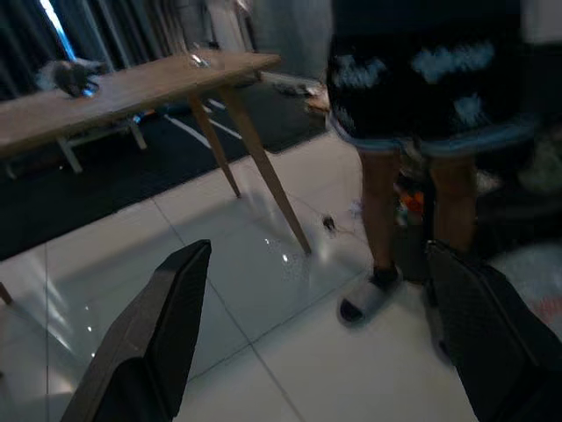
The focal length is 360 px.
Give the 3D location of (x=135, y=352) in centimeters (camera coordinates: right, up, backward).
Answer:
(-2.8, -2.7, -6.7)

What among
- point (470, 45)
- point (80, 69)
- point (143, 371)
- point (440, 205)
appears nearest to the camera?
point (143, 371)

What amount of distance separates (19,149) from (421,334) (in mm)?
1035

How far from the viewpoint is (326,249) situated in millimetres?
1286

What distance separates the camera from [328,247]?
1.293 meters

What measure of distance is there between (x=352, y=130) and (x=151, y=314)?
701mm

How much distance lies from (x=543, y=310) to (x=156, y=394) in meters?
0.817

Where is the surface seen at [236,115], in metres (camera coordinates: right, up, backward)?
(-0.130, 0.257, -1.012)

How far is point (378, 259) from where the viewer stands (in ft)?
3.303

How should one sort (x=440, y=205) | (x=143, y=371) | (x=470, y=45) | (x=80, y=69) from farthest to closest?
(x=80, y=69) → (x=440, y=205) → (x=470, y=45) → (x=143, y=371)

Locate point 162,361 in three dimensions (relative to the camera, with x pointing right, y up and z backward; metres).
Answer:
(-0.024, -0.031, -0.073)

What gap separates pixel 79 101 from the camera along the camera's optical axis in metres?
0.932

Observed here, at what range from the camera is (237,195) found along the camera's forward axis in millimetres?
1671

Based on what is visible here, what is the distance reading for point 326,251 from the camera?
4.191 ft

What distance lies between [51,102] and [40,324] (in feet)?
2.343

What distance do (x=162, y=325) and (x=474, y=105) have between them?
663 mm

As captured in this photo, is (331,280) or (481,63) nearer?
(481,63)

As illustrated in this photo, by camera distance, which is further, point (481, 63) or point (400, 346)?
point (400, 346)

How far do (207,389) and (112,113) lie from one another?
0.702 metres

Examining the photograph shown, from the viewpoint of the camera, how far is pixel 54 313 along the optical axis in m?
1.205

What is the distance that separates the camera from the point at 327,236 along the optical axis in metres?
1.342

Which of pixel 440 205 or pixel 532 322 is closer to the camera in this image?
pixel 532 322

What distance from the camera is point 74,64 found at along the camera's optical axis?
1047 millimetres
